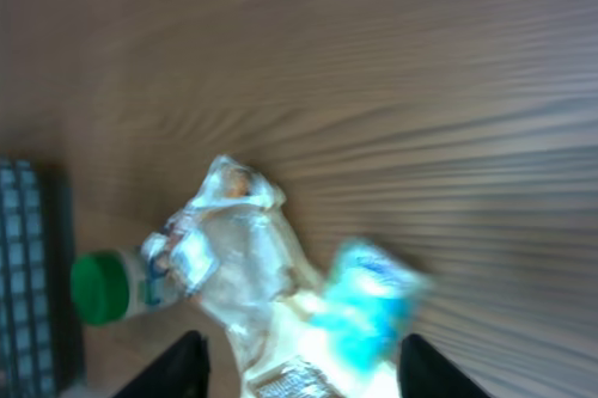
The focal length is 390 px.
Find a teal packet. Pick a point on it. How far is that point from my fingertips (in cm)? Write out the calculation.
Where the fingertips would meet: pixel (312, 352), depth ≈ 9.5 cm
Teal packet: pixel (373, 291), depth ≈ 22.5 cm
Forward = object depth − fingertip depth = 22.5 − 9.5 = 13.0 cm
Right of the fingertips ≈ 3.5 cm
Down from the fingertips ≈ 1.2 cm
Distance = √(forward² + right² + down²) = √(13.0² + 3.5² + 1.2²) = 13.5 cm
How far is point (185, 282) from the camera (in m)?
0.346
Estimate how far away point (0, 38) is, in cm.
67.9
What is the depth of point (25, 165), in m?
0.517
